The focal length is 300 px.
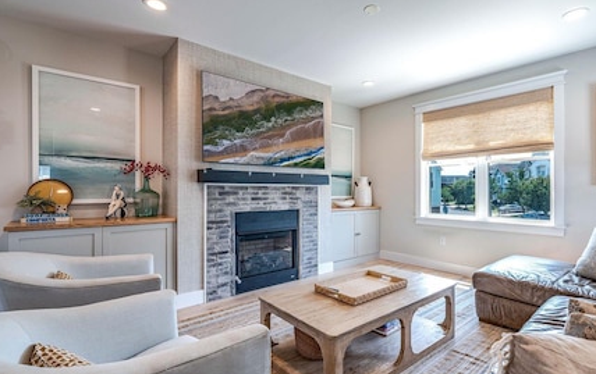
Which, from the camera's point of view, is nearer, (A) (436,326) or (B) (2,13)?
(A) (436,326)

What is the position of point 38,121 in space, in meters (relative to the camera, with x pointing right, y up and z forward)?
(-2.20, 0.54, 3.00)

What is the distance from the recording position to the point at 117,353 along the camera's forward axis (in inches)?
53.6

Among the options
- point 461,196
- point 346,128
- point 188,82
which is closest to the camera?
point 188,82

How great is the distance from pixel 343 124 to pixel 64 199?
3.61 m

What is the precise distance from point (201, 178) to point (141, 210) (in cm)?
67

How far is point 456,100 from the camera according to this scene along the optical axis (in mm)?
3811

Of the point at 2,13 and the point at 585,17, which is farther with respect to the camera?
the point at 2,13

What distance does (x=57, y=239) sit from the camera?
2.64 m

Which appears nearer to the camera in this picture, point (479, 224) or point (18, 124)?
point (18, 124)

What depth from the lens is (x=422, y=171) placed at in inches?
166

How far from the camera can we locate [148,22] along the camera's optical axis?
291 centimetres

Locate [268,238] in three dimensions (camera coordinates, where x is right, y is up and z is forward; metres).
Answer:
(-0.31, -0.63, 3.67)

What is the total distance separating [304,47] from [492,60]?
6.65 ft

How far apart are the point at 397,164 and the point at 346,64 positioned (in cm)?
177

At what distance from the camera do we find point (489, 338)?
208cm

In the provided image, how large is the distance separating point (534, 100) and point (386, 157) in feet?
6.70

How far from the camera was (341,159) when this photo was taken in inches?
195

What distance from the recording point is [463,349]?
6.44 ft

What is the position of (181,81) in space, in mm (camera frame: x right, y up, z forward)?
(-1058, 990, 3159)

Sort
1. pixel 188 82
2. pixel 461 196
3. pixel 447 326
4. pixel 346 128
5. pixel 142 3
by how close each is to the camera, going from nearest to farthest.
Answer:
pixel 447 326 → pixel 142 3 → pixel 188 82 → pixel 461 196 → pixel 346 128

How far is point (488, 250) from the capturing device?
346 centimetres

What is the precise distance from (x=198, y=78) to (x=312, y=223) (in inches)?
81.9
